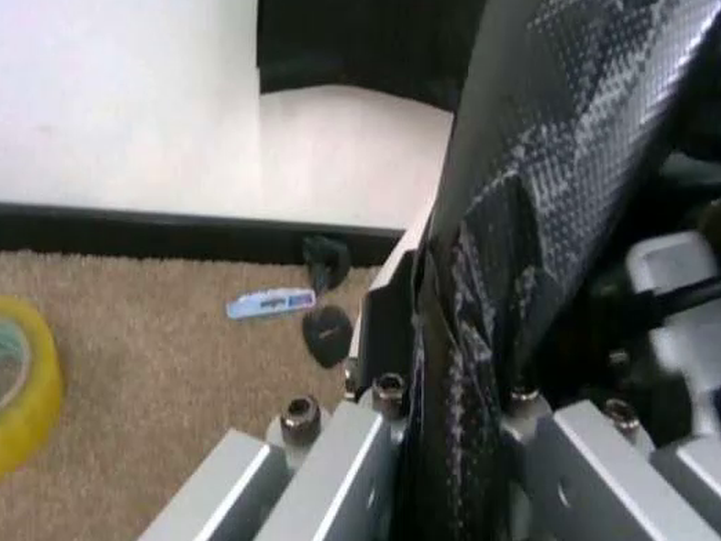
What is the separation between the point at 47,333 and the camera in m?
0.429

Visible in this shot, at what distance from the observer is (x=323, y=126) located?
1.645ft

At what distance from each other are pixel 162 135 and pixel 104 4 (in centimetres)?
10.5

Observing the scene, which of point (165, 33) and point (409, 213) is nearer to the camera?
point (165, 33)

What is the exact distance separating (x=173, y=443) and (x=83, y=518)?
0.082 meters

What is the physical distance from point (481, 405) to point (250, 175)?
47.1cm

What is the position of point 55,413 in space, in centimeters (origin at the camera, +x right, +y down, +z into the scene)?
(-28.1, 9.9, 42.9)

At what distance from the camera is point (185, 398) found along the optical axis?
0.473 meters

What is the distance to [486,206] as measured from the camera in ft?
0.284

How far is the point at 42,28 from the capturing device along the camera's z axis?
15.35 inches

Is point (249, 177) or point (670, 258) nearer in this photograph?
point (670, 258)

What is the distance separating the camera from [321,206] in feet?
1.859

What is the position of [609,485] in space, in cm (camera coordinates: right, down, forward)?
(3.9, 2.5, 6.6)

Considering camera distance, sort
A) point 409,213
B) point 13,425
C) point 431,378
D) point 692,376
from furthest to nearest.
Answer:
point 409,213, point 13,425, point 692,376, point 431,378

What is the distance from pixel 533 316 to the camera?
0.289 ft

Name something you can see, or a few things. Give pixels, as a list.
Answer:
- black film [557,209]

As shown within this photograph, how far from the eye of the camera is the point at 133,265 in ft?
1.767
